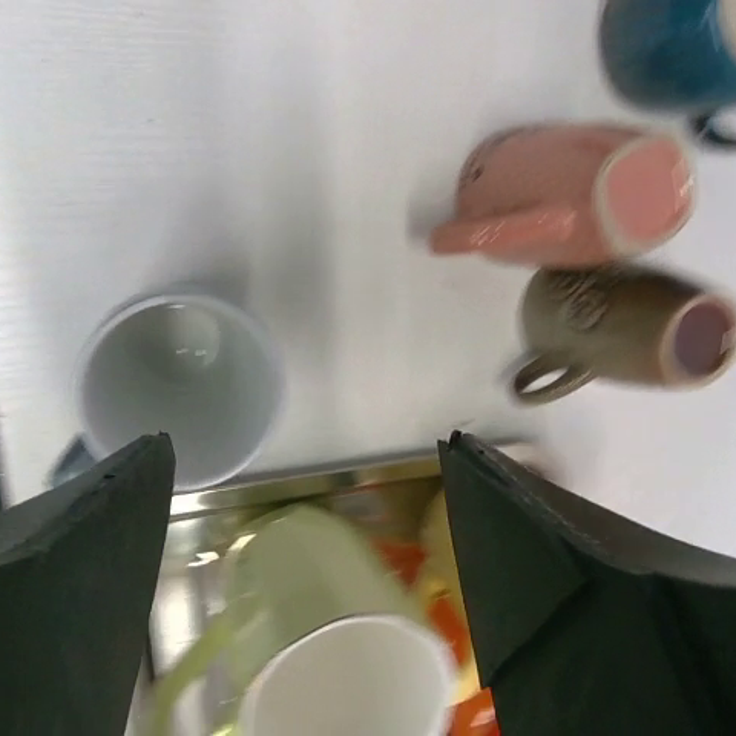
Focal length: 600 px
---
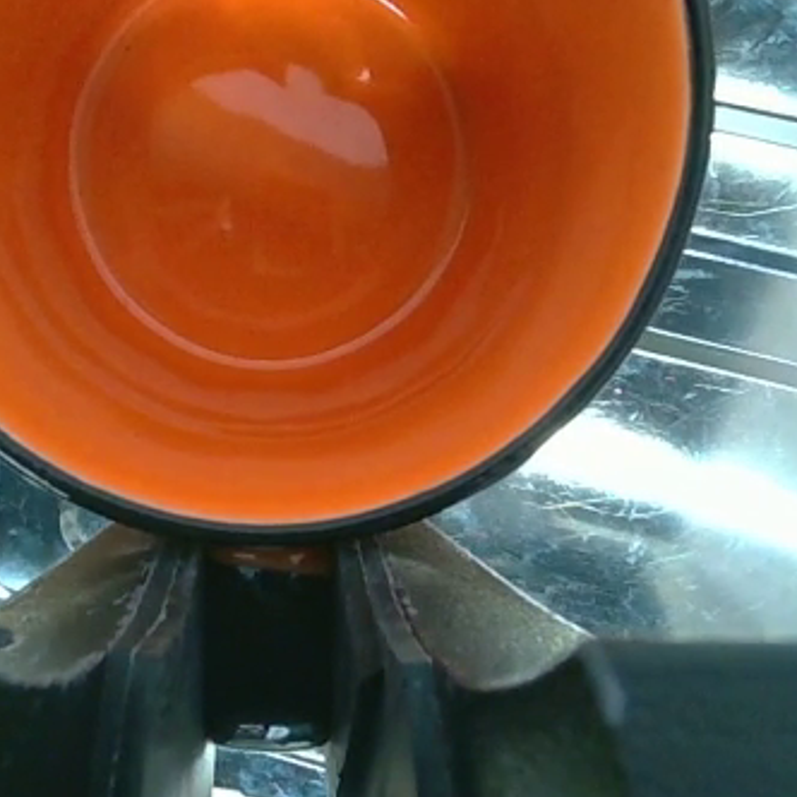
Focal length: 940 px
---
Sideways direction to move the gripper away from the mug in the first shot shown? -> left
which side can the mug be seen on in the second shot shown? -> left
